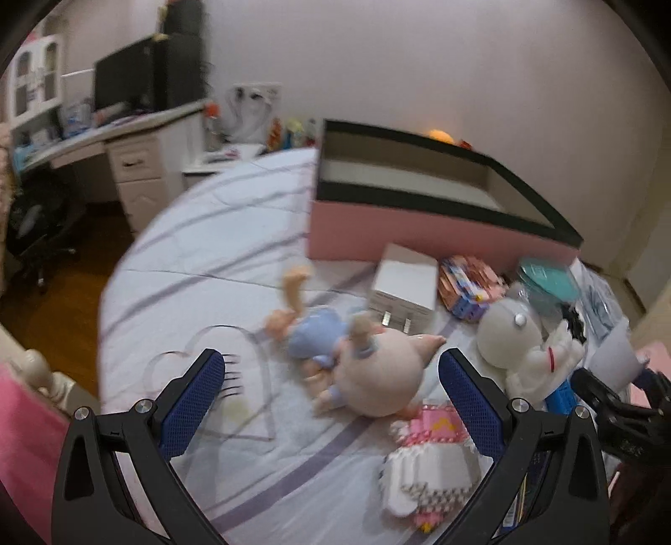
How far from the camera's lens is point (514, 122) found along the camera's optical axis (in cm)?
101.4

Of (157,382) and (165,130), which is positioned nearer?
(157,382)

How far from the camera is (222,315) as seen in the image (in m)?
0.135

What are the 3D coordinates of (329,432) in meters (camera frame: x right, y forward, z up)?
(0.000, 0.098, -0.068)

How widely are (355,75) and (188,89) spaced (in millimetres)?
804

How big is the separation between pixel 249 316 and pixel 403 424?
97 mm

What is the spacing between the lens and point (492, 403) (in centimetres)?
6.3

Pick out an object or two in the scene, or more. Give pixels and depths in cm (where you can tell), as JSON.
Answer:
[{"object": "clear heart-shaped sheet", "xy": [251, 377]}, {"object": "bed", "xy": [218, 260], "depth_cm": 16.7}, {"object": "pig-headed doll", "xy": [369, 369], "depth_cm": 9.1}]

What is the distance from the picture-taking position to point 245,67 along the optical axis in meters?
0.933

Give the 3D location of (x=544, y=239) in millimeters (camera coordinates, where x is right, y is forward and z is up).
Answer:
(186, 165, 32)

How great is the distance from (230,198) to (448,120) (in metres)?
1.355

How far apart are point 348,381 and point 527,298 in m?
0.160

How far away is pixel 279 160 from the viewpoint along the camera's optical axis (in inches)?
12.70

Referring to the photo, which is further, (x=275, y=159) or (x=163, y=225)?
(x=275, y=159)

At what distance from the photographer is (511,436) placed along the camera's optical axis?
48 mm

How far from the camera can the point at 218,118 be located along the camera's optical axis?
104.8 centimetres

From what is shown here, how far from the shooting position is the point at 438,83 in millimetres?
955

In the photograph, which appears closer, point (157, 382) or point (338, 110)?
point (157, 382)
